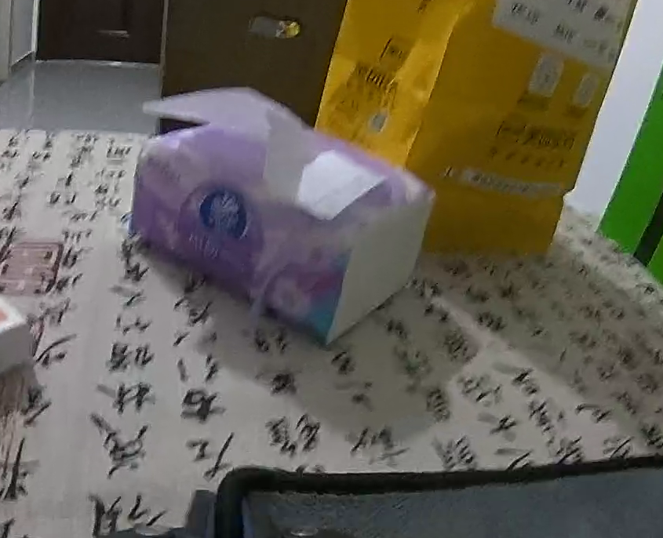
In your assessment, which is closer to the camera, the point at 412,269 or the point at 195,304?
the point at 195,304

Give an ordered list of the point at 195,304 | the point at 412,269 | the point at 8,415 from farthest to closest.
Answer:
the point at 412,269
the point at 195,304
the point at 8,415

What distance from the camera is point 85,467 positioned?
17.8 centimetres

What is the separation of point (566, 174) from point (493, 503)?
275mm

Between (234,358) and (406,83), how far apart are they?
0.21 meters

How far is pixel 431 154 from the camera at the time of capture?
1.138 ft

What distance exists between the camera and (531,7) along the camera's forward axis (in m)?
0.30

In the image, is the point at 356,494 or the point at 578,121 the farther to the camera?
the point at 578,121

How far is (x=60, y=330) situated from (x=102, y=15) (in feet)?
14.55

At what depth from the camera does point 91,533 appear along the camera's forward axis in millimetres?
156

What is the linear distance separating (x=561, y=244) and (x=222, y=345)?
0.36 metres

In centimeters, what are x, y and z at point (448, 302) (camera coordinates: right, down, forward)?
(7.0, 1.8, 34.6)

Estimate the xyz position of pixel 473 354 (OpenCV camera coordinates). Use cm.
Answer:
(7.6, 4.3, 30.3)

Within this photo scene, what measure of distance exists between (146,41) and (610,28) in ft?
14.29

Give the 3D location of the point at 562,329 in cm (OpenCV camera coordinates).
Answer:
(15.0, 3.4, 35.7)

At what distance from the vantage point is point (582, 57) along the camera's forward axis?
0.33 metres

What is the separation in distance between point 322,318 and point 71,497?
5.44 inches

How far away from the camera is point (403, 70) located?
35.7 centimetres

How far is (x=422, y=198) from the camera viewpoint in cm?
30.4

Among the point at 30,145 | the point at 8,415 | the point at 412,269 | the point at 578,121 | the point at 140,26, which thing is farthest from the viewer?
the point at 140,26

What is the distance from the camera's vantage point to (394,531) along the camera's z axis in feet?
0.59

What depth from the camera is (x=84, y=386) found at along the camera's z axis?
0.21 m

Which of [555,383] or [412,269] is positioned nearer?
[555,383]
